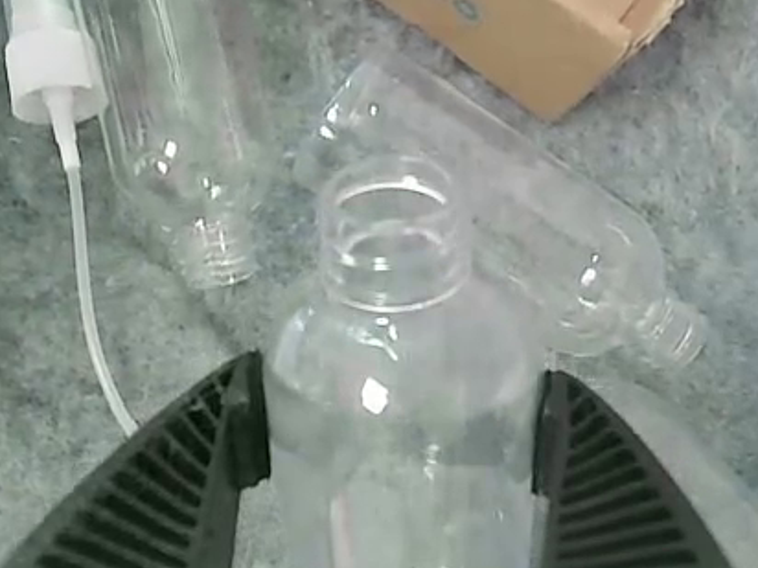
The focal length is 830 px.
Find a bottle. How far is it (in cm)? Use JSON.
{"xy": [444, 451], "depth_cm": 12.8}
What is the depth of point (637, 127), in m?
0.251
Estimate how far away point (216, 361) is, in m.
0.219
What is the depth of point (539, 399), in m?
0.128
